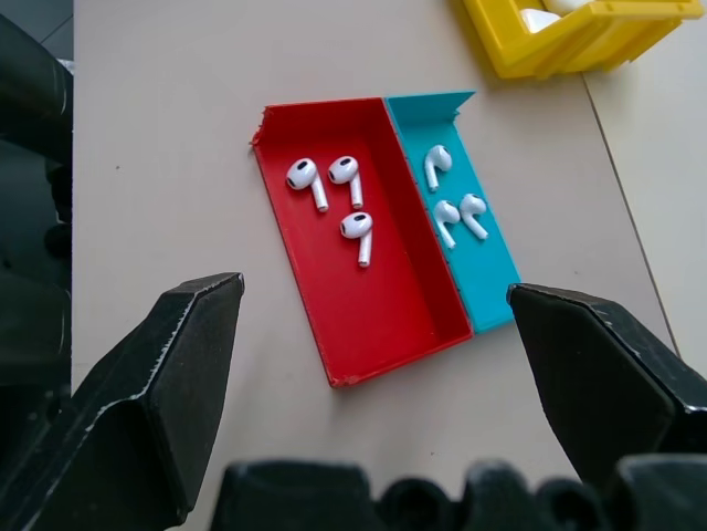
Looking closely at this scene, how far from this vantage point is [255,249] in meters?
0.233

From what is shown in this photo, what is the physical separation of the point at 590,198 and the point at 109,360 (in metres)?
0.365

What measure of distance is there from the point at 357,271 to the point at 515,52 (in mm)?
202

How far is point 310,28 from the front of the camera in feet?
0.969

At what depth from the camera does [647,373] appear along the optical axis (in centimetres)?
6.2

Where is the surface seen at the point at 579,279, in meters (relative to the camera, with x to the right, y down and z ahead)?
(0.163, 0.011, 0.308)

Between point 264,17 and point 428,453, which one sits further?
point 264,17

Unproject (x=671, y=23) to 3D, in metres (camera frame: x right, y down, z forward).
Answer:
(0.260, -0.194, 0.351)

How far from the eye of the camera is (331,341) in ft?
0.748

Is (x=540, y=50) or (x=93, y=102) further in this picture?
(x=540, y=50)

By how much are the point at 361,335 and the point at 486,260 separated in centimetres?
10.3

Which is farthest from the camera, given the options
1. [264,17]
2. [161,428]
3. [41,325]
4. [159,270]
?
[41,325]

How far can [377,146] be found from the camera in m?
0.264

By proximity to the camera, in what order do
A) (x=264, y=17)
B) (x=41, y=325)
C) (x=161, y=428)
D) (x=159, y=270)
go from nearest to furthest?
(x=161, y=428), (x=159, y=270), (x=264, y=17), (x=41, y=325)

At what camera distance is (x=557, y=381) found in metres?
0.084

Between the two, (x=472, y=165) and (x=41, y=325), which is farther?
(x=41, y=325)

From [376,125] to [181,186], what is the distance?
117 millimetres

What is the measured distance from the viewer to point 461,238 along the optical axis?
0.923ft

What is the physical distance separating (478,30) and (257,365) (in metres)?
0.289

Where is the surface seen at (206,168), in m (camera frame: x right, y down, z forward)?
(-0.078, -0.052, 0.238)

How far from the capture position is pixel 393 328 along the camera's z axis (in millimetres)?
243

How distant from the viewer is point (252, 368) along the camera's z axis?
0.212m

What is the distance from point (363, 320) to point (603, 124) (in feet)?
0.976
